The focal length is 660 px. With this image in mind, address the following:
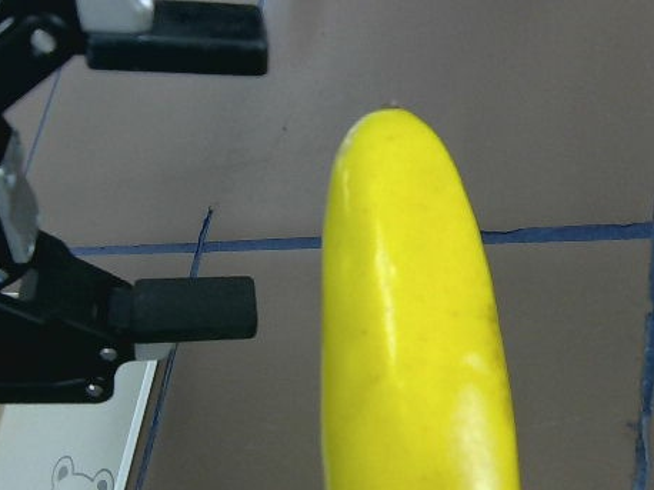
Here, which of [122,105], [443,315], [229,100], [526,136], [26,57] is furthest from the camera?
[122,105]

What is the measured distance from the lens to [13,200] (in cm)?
21.5

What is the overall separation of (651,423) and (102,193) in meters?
0.622

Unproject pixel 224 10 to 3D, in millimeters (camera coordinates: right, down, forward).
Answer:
(-30, -69, 200)

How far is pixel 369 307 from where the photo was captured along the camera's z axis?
4.81 inches

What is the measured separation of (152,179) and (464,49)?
0.364 meters

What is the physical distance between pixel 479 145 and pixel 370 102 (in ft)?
0.386

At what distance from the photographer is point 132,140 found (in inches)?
29.91

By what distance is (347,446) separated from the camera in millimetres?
116

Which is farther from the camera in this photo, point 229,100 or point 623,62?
point 229,100

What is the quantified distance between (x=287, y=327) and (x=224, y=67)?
33.9 centimetres

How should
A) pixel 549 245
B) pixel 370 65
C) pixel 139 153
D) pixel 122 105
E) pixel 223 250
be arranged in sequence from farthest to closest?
pixel 122 105 → pixel 139 153 → pixel 223 250 → pixel 370 65 → pixel 549 245

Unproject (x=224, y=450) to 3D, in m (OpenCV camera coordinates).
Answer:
(-0.080, 0.161, 0.515)

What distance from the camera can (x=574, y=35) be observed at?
442 millimetres

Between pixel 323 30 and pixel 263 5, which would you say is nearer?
pixel 323 30

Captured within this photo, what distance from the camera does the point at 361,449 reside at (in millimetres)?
113

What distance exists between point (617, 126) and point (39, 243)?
1.081 feet

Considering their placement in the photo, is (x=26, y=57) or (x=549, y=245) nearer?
(x=26, y=57)

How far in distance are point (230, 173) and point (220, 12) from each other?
0.432 m

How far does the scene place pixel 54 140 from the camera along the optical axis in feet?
2.892

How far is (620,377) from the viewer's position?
350 mm

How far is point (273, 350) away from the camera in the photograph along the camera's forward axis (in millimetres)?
518

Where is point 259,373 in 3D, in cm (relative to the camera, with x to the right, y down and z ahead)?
(-5.3, 10.1, 52.0)
